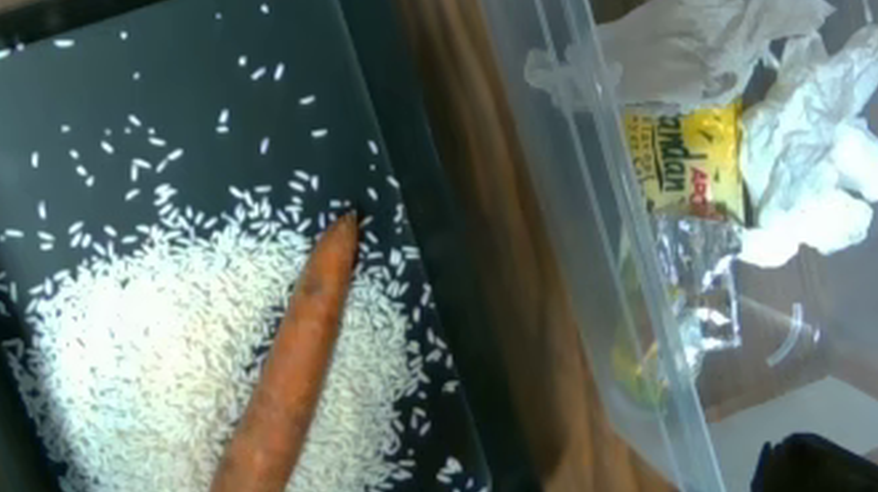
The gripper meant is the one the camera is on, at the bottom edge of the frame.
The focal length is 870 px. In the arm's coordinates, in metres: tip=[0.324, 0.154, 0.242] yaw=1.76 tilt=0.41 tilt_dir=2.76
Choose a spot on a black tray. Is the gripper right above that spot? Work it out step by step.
Black tray: pixel (158, 70)
Going straight down, the gripper lands at: (195, 194)
Error right in the picture: about -0.013 m
Error up in the picture: about 0.048 m
Picture right, in the arm's axes = (cos(yaw), sin(yaw)) = (cos(1.76), sin(1.76)) = (-0.188, 0.982)
Picture up, in the arm's axes = (-sin(yaw), cos(yaw)) = (-0.982, -0.188)
Move = error right * picture right + error up * picture up = -0.013 * (-0.188, 0.982) + 0.048 * (-0.982, -0.188) = (-0.045, -0.022) m
New position = tip + move = (0.324, 0.154) + (-0.045, -0.022) = (0.279, 0.132) m
Length of the move = sqrt((-0.045)^2 + (-0.022)^2) = 0.050 m
Lined up (within 0.02 m)? 0.050 >= 0.02, so no
